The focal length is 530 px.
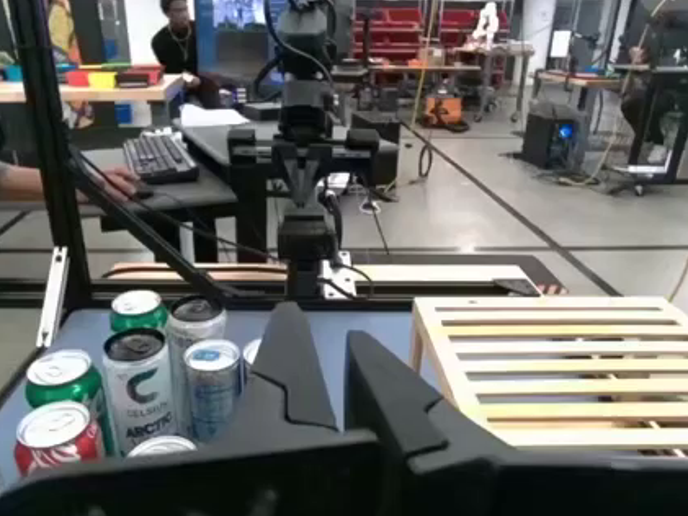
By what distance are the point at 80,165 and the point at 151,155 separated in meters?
0.651

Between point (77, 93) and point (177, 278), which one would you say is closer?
point (177, 278)

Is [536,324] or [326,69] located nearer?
[536,324]

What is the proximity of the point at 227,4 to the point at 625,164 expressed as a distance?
463.9 cm

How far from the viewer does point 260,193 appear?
1.252m

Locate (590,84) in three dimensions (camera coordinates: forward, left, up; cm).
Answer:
(487.6, -218.3, 155.0)

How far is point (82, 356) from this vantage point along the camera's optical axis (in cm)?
49.0

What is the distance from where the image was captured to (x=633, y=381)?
0.425m

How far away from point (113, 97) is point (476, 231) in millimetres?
2443

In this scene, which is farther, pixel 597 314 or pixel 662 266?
pixel 662 266

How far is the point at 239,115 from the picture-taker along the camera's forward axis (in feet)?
5.467

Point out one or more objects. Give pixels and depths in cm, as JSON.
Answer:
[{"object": "slatted wooden shelf", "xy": [594, 368], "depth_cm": 43.8}]

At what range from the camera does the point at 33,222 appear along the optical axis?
136.51 inches

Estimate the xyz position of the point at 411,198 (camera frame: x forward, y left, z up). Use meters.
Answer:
(4.285, -0.523, 0.475)

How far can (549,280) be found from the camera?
3000 mm

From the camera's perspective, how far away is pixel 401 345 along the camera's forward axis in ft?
2.518

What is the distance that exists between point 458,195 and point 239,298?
3789 mm

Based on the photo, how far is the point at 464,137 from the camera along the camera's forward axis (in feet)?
20.212
